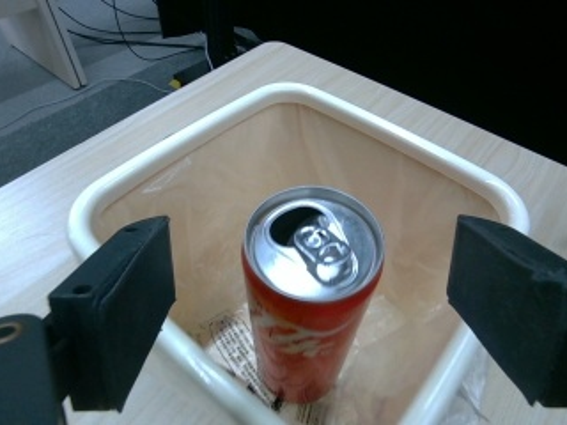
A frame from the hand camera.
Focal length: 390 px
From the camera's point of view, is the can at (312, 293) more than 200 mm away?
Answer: No.
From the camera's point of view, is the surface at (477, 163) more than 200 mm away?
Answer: Yes.
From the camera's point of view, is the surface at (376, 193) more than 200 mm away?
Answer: Yes.
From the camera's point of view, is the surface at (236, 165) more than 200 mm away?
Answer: Yes.
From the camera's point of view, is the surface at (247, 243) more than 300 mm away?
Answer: No.
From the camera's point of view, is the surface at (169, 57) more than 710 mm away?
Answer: Yes.
